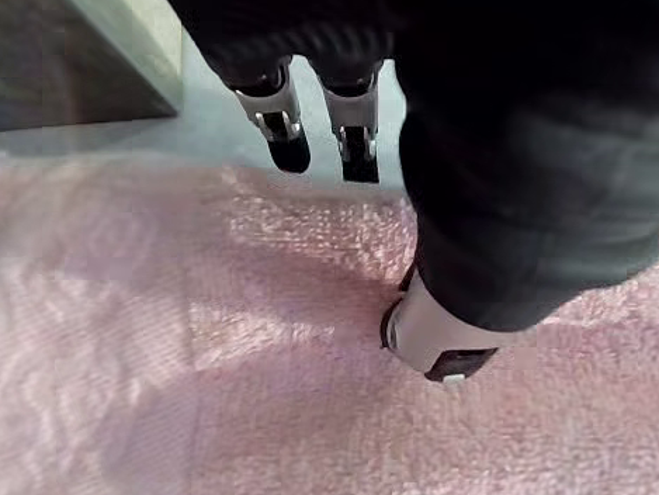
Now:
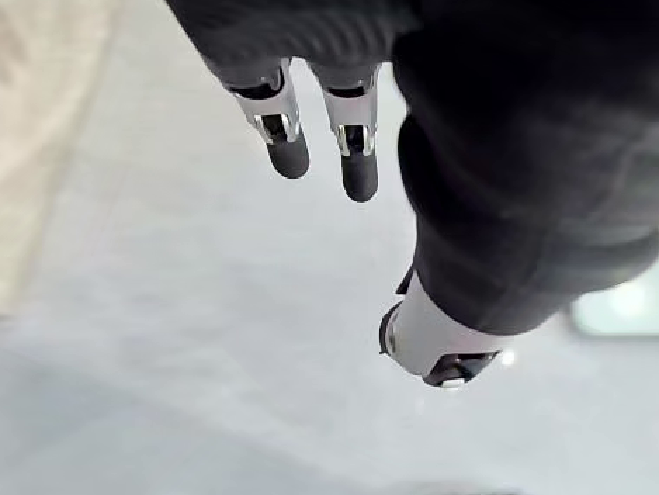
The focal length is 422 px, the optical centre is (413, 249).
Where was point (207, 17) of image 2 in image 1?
on the gripper
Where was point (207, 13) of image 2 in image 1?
on the gripper
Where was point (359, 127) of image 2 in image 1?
on the gripper
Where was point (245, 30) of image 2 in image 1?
on the gripper
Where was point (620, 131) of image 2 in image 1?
on the gripper
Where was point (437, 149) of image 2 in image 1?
on the gripper
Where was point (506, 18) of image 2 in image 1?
on the gripper
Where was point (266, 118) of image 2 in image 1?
on the gripper
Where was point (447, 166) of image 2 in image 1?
on the gripper
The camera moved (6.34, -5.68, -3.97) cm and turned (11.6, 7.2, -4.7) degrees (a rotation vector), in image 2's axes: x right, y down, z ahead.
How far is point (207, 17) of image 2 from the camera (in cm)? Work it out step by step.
Match in image 1: it moves with the camera, so can't triangulate
Depth by eye ≈ 7.5 cm
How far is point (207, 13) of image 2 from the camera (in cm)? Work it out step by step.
Match in image 1: it moves with the camera, so can't triangulate
Depth by eye ≈ 7.3 cm
